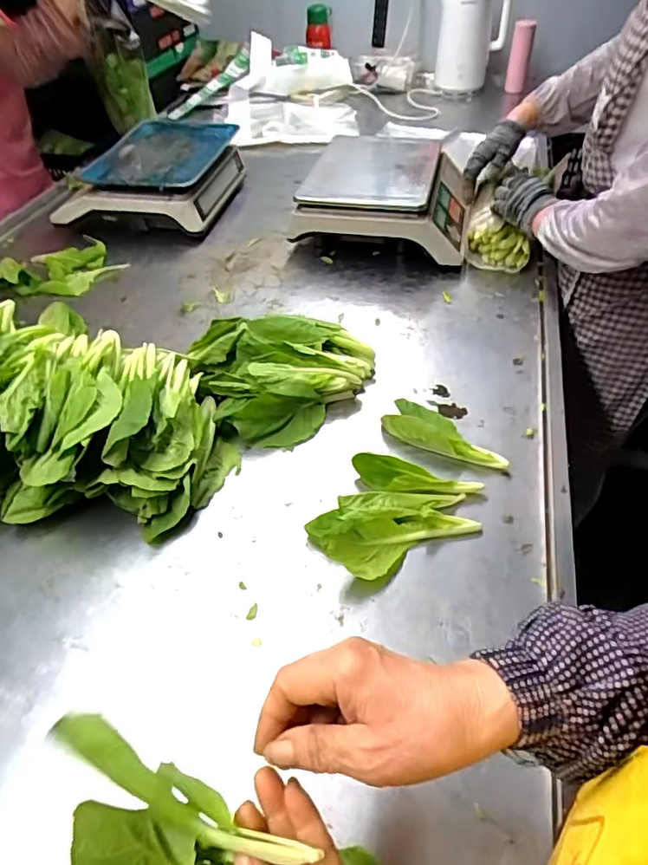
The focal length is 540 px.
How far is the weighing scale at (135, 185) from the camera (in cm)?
121.0
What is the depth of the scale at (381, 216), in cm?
105.5
